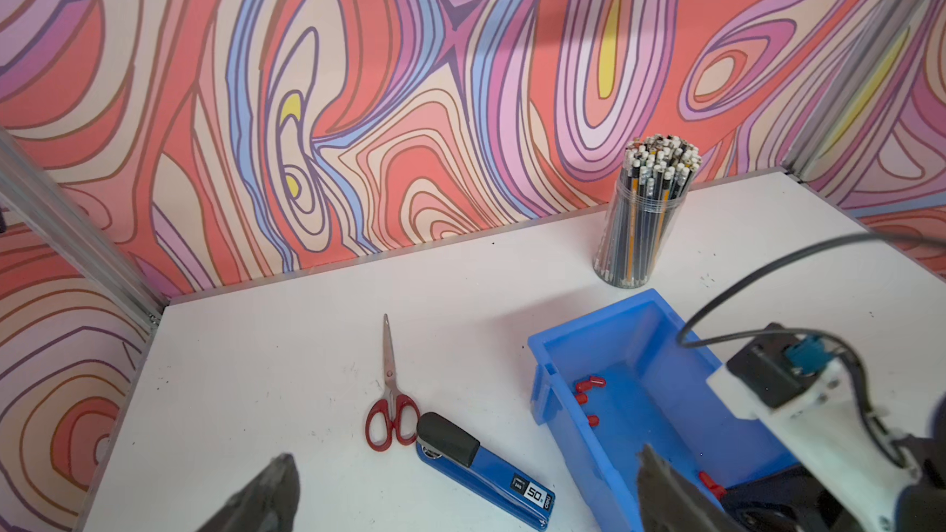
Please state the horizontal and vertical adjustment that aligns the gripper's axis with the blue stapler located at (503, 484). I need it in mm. 38 to the right / 235 down
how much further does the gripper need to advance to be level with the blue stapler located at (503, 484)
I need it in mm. 156
